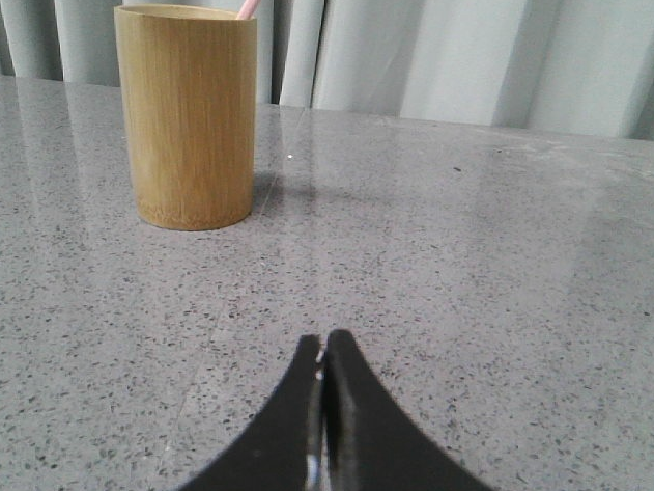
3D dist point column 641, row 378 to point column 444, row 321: 9.1 cm.
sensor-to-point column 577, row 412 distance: 21.8 cm.
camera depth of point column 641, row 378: 24.1 cm.
